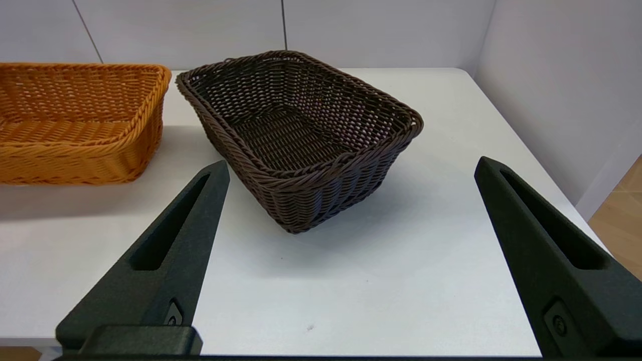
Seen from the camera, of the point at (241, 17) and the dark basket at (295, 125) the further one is the point at (241, 17).
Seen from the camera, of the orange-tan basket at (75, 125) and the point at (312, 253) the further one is the orange-tan basket at (75, 125).
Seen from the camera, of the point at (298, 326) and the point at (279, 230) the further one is the point at (279, 230).
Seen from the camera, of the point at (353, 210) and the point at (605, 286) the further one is the point at (353, 210).
